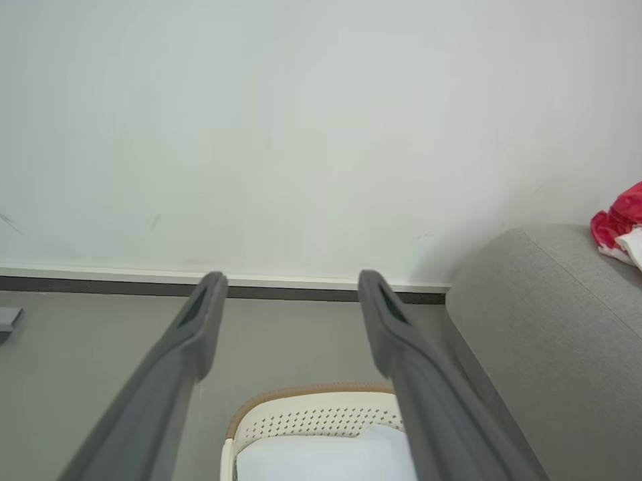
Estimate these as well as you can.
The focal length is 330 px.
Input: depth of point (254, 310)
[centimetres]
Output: 74.9 cm.
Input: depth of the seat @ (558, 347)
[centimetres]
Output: 49.7 cm.
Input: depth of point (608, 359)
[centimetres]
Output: 44.2 cm.
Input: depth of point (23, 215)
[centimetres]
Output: 54.3 cm.
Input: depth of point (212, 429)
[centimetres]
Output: 50.6 cm.
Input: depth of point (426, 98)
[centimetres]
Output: 59.3 cm.
